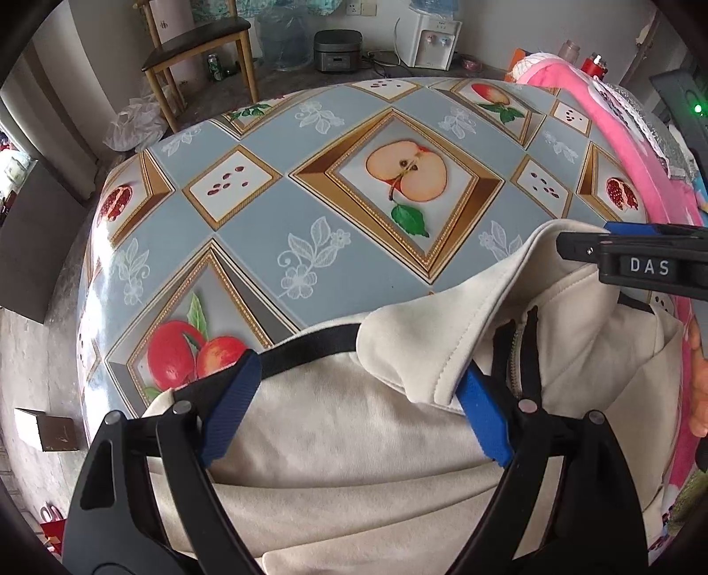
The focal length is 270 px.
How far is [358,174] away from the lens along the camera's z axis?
20.0 cm

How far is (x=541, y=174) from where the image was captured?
21.9cm

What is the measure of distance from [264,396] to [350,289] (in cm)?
8.1

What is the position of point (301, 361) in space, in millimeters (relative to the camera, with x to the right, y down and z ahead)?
(-29, 43, 142)

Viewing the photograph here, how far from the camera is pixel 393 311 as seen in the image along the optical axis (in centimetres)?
13.0

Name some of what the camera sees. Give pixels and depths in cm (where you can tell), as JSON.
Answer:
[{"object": "small box", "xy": [44, 428]}, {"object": "water dispenser", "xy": [433, 39]}, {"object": "wooden chair", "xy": [199, 48]}, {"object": "fruit-patterned table", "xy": [310, 212], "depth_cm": 18.6}, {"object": "rice cooker", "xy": [336, 57], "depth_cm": 95.4}]

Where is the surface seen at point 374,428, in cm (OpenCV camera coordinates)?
(1.0, 7.9, 13.1)

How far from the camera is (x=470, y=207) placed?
194 millimetres

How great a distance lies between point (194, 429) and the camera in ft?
0.204

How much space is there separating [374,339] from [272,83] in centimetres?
139.7

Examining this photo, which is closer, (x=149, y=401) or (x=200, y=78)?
(x=149, y=401)

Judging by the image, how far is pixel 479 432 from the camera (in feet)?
0.256

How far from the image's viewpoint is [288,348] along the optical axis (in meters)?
0.142

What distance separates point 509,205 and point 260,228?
0.201 metres

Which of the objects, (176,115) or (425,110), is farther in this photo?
(176,115)

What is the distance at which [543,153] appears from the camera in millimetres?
233

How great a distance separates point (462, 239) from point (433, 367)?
0.113 meters

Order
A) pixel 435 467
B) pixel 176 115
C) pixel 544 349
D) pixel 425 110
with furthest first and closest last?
1. pixel 176 115
2. pixel 425 110
3. pixel 544 349
4. pixel 435 467
